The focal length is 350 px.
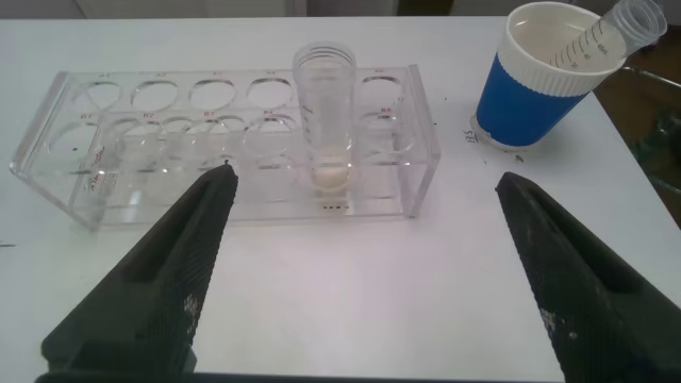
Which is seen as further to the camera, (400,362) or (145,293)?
(400,362)

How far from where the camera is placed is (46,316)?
0.209 m

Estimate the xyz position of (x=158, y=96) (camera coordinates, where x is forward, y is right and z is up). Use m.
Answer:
(0.220, -0.115, 0.063)

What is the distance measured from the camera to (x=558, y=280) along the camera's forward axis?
88mm

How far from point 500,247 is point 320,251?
128mm

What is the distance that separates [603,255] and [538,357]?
161 millimetres

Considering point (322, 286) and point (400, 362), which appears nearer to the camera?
point (400, 362)

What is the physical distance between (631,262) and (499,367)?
5.15 inches

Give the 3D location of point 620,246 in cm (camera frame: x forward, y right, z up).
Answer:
(24.9, 20.6, -3.7)

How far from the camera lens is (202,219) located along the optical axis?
9.4cm

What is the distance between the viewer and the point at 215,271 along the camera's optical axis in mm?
227

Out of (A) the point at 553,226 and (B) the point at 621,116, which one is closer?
(A) the point at 553,226

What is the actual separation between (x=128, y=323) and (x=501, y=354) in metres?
0.213

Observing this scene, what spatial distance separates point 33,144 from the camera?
0.636 ft

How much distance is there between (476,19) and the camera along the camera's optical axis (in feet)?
1.244

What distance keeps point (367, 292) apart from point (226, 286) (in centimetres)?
9.2

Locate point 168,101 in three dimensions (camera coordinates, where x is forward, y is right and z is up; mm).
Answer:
(218, -107, 59)

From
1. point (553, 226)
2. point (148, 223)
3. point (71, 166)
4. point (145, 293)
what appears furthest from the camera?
point (148, 223)

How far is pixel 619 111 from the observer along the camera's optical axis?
1193 millimetres

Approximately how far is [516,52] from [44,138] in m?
0.292

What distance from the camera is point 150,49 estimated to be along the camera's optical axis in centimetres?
33.4

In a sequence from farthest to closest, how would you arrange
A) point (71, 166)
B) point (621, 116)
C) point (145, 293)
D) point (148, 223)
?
point (621, 116) > point (148, 223) > point (71, 166) > point (145, 293)

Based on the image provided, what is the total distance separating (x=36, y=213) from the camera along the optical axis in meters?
0.243
